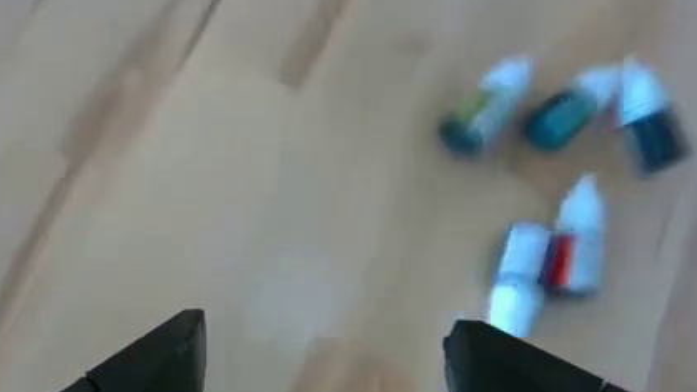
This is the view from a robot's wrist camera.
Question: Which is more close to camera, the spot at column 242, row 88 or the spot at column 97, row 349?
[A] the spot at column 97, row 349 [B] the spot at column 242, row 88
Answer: A

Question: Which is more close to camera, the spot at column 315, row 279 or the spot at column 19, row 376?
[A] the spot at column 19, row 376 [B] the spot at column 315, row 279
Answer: A

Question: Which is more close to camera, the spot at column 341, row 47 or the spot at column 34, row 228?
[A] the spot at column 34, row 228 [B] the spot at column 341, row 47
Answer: A

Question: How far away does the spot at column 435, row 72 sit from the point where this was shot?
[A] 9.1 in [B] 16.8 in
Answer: A

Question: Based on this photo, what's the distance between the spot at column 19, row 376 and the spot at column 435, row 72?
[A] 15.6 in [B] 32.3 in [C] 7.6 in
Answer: C

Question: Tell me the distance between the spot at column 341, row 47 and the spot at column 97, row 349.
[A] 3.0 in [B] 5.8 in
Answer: B

